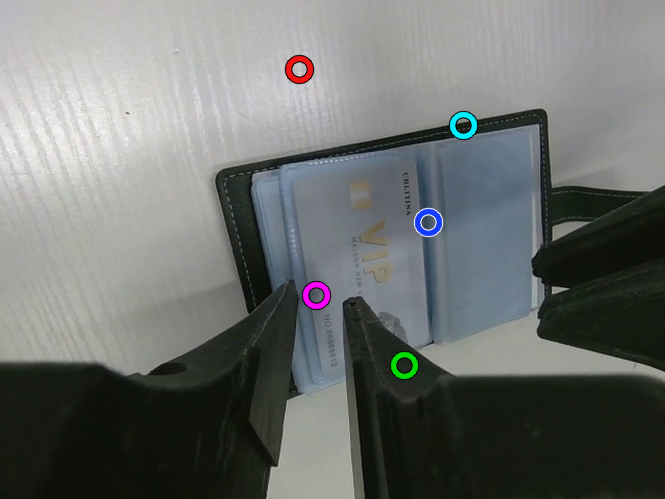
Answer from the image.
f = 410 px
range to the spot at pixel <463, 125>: 7.4 in
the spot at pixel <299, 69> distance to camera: 6.2 in
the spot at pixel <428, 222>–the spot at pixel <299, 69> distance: 3.3 in
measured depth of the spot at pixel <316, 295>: 6.7 in
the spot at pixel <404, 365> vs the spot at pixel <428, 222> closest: the spot at pixel <404, 365>
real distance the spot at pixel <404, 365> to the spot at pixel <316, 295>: 3.6 in
